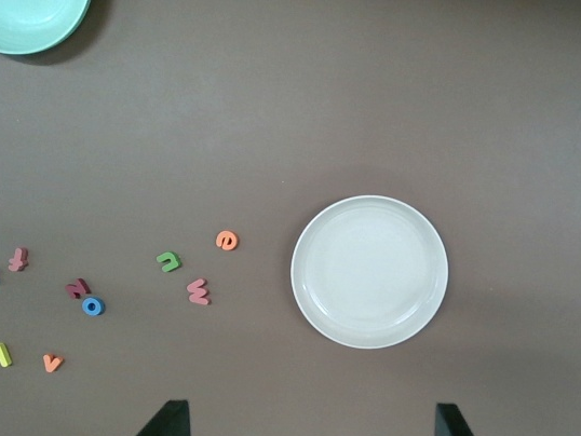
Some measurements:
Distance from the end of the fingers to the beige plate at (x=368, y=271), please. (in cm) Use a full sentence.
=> The beige plate at (x=368, y=271) sits 38.9 centimetres from the gripper's fingertips.
